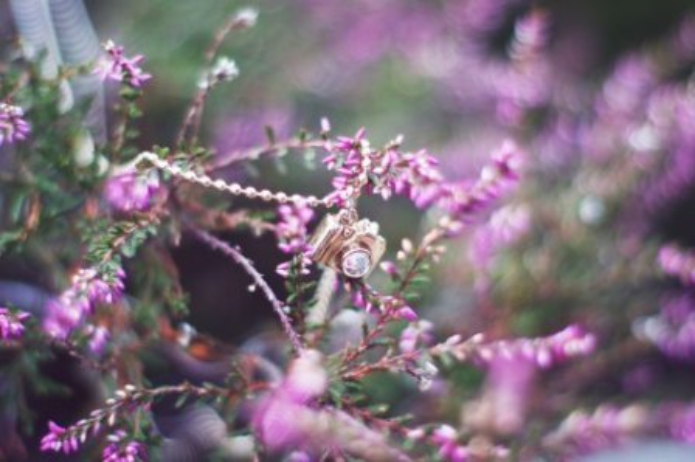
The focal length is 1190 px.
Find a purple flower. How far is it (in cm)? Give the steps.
Position in the image: (526, 348)
Opposite edges: (442, 349), (594, 344)
Apparent size = sqrt((594 - 442)^2 + (349 - 344)^2) = 152 px
Physical size: about 3.3 cm
Distance from the camera = focal length * physical size / apparent size = 1190 * 3.3 / 152 = 25.8 cm
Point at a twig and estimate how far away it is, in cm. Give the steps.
Position in the image: (205, 90)
Opposite edges: (177, 148), (235, 14)
Apparent size = sqrt((235 - 177)^2 + (148 - 14)^2) = 146 px
Physical size: about 3.2 cm
Distance from the camera = focal length * physical size / apparent size = 1190 * 3.2 / 146 = 26.1 cm
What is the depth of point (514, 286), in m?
0.338
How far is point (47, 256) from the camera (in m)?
0.281
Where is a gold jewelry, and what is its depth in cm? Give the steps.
Position in the image: (326, 239)
Opposite edges: (143, 152), (382, 255)
Apparent size = sqrt((382 - 143)^2 + (255 - 152)^2) = 260 px
Physical size: about 5.3 cm
Distance from the camera = focal length * physical size / apparent size = 1190 * 5.3 / 260 = 24.3 cm
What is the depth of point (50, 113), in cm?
26.7
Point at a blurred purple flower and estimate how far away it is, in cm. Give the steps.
Position in the image: (290, 402)
Opposite edges: (266, 444), (318, 352)
Apparent size = sqrt((318 - 266)^2 + (444 - 352)^2) = 106 px
Physical size: about 2.0 cm
Distance from the camera = focal length * physical size / apparent size = 1190 * 2.0 / 106 = 22.5 cm
